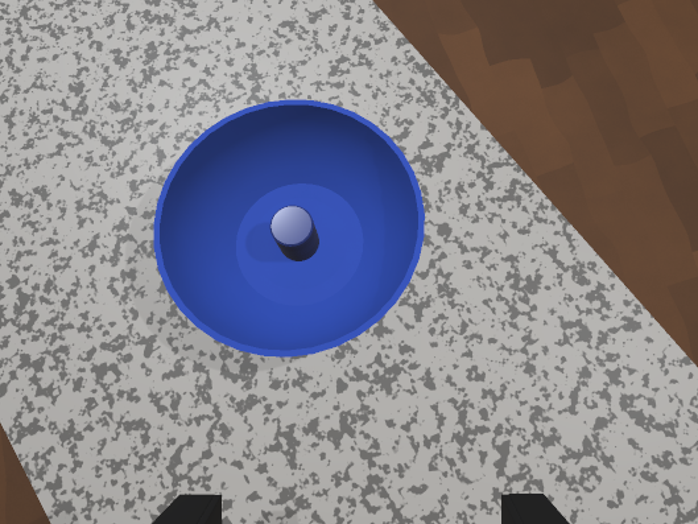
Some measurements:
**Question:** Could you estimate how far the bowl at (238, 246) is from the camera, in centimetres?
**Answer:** Its depth is about 30.8 centimetres.

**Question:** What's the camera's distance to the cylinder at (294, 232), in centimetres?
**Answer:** Around 27.8 centimetres.

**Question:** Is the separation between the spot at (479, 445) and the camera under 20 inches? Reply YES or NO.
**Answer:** YES.

